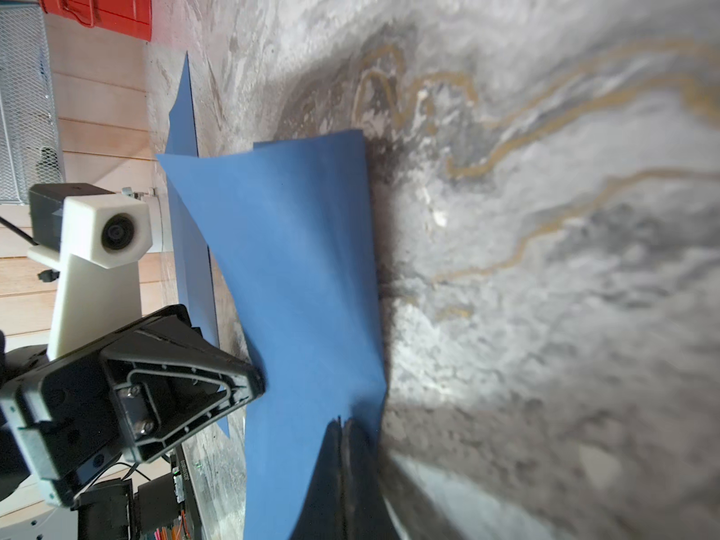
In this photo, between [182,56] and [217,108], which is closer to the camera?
[217,108]

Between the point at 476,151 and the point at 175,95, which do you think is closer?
the point at 476,151

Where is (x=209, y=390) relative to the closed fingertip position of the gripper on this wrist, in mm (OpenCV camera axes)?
(-79, 11, 66)

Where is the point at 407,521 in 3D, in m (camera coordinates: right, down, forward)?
(0.013, 0.064, 0.084)

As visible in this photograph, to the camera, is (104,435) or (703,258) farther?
(104,435)

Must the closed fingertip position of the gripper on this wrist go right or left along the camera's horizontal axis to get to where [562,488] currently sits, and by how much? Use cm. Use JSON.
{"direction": "right", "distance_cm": 3.8}

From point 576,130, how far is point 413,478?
0.08 m

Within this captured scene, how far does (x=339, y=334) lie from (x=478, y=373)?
4.3 centimetres

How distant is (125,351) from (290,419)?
91 mm

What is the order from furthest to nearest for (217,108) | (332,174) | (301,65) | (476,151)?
1. (217,108)
2. (301,65)
3. (332,174)
4. (476,151)

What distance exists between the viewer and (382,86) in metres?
0.08

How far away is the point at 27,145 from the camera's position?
0.45 m

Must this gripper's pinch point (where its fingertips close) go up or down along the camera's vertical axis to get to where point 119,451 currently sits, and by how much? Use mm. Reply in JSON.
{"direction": "down", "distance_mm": 43}

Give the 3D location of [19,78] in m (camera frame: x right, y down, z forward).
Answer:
(-0.517, -0.271, 0.430)

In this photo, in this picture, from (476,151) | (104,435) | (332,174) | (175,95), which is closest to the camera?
(476,151)

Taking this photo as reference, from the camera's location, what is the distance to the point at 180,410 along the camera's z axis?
164 millimetres

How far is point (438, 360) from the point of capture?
0.231ft

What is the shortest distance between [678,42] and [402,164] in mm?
45

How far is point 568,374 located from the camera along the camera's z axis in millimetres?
50

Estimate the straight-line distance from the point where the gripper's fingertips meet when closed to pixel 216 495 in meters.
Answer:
0.30

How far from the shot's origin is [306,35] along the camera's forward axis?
0.10 metres

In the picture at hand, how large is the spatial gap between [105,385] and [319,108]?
0.542 feet

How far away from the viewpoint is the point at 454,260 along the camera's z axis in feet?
0.21

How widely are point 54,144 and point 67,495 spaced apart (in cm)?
56.6

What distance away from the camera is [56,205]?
13.9 cm

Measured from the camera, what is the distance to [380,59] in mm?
76

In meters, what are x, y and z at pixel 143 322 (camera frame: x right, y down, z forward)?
(-0.133, 0.030, 0.179)
